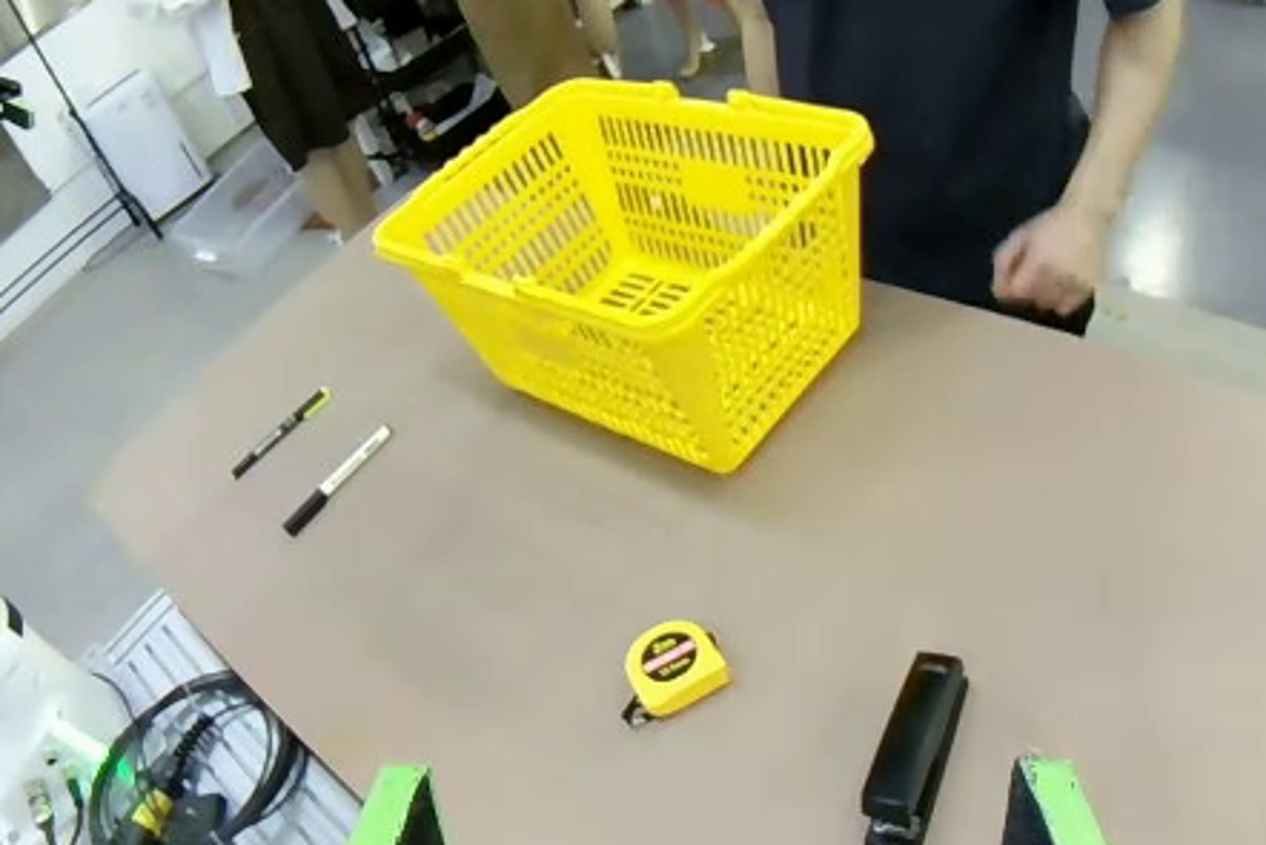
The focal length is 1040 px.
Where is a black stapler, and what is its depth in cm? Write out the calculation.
Location: (917, 737)
Edges: (879, 744), (945, 763)
Size in pixels = √((945 − 879)² + (763 − 744)²) = 69 px
True size ≈ 3.9 cm
Depth = focal length × true size ÷ size in pixels = 1040 × 3.9 ÷ 69 = 58.8 cm
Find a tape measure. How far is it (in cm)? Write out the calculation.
Location: (674, 663)
Edges: (633, 686), (715, 645)
Size in pixels = √((715 − 633)² + (686 − 645)²) = 92 px
True size ≈ 5.9 cm
Depth = focal length × true size ÷ size in pixels = 1040 × 5.9 ÷ 92 = 66.7 cm
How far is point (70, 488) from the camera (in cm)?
262.1
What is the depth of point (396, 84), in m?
2.987
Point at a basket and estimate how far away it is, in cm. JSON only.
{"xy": [637, 250], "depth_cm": 99.2}
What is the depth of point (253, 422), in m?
1.030
